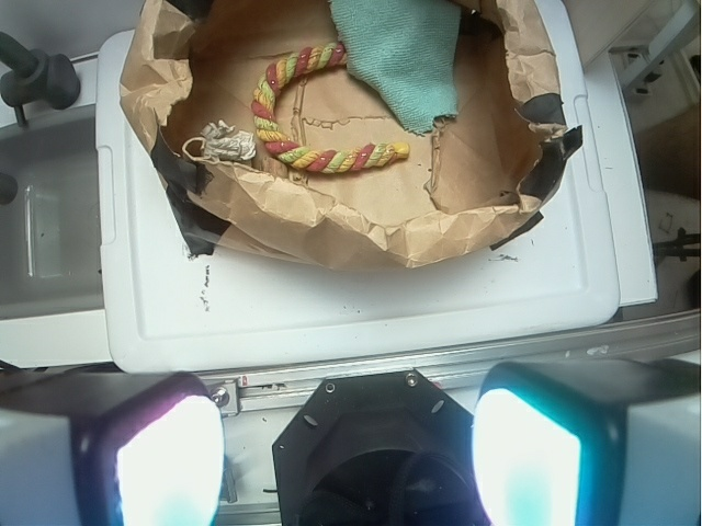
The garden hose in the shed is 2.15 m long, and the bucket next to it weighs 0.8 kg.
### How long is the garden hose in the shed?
2.15 m

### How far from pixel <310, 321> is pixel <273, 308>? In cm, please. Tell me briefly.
Between pixel <273, 308> and pixel <310, 321>, the distance is 2 centimeters.

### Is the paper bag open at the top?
Yes, the paper bag is open.

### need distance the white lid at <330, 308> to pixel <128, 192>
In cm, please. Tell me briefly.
Straight-line distance, the white lid at <330, 308> to pixel <128, 192>: 13 centimeters.

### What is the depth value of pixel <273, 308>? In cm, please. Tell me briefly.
In camera coordinates, pixel <273, 308> has a depth of 19 centimeters.

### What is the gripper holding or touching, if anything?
Nothing

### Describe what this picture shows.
An open brown paper bag with a colorful twisted rope and a teal cloth inside sits on a white plastic surface, with a gripper's two glowing fingers in the foreground.

